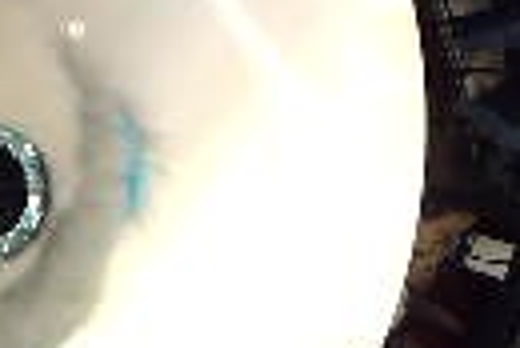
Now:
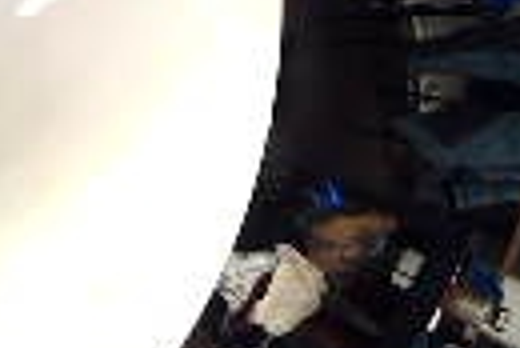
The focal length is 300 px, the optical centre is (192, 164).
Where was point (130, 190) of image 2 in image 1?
[293, 346]
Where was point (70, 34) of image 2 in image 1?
[196, 173]
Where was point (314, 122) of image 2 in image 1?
hidden
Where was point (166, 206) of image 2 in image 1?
[330, 343]
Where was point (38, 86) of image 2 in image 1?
[160, 271]
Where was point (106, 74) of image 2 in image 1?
[259, 219]
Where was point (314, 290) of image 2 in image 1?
[398, 300]
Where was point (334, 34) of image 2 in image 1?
hidden
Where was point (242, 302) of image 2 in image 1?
hidden
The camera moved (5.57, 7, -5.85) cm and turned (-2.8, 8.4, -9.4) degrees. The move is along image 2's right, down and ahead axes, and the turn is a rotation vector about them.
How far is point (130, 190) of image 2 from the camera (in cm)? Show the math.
In image 1: (293, 346)
Lens distortion: too large to triangulate
Depth ≈ 19.4 cm
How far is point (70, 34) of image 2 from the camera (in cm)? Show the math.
In image 1: (196, 173)
Lens distortion: too large to triangulate
Depth ≈ 15.2 cm
